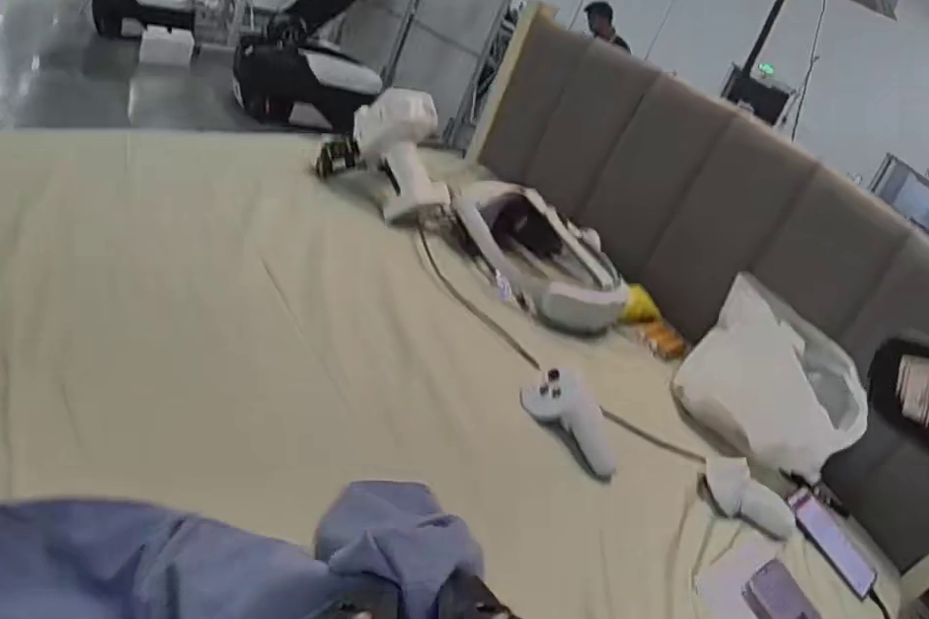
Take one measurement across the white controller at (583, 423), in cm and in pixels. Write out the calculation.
Real span ≈ 10.4 cm
Endpoints: (535, 380), (613, 451)
Apparent span = √((613 - 535)² + (451 - 380)²) = 105 px
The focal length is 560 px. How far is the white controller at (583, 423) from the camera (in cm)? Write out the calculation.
Distance = focal length · real span / apparent span = 560 · 10.4 / 105 = 55.5 cm
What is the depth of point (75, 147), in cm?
65.8
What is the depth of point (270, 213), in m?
0.689
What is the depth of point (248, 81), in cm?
231.1
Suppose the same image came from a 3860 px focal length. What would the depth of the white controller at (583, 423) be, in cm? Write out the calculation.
Distance = focal length · real span / apparent span = 3860 · 10.4 / 105 = 382.3 cm
